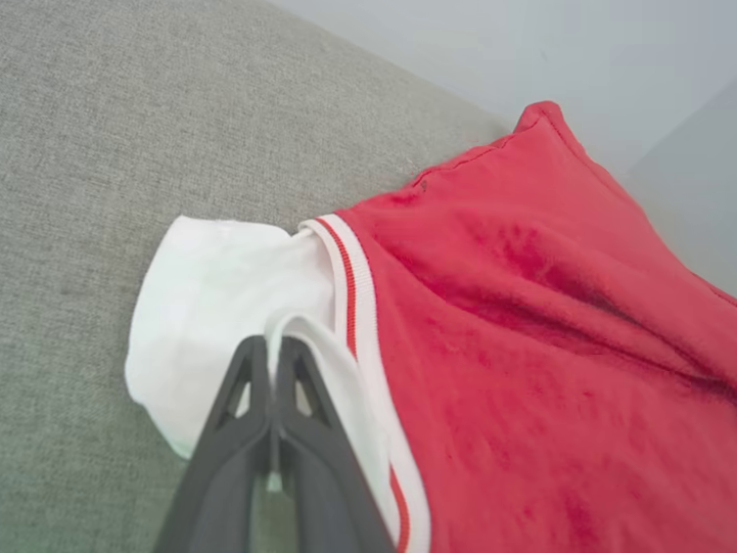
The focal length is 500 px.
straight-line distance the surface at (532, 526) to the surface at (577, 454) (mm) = 40
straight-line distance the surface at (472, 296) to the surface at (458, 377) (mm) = 38
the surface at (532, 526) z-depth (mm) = 173
